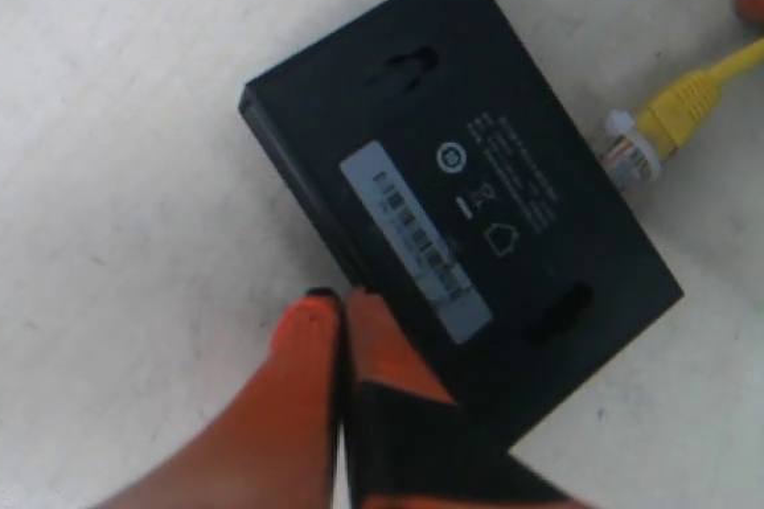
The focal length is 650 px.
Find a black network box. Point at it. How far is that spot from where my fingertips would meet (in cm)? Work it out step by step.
Where the fingertips would meet: pixel (347, 336), depth: about 12.0 cm
Black network box: pixel (460, 193), depth: about 11.8 cm
Forward = object depth - fingertip depth = 11.8 - 12.0 = -0.2 cm
Right of the fingertips: about 2.0 cm
Down from the fingertips: about -2.6 cm
Straight-line distance = sqrt(forward^2 + right^2 + down^2) = sqrt((-0.2)^2 + 2.0^2 + (-2.6)^2) = 3.3 cm
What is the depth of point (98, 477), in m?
0.12
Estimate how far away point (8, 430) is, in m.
0.12
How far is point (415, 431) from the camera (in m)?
0.07
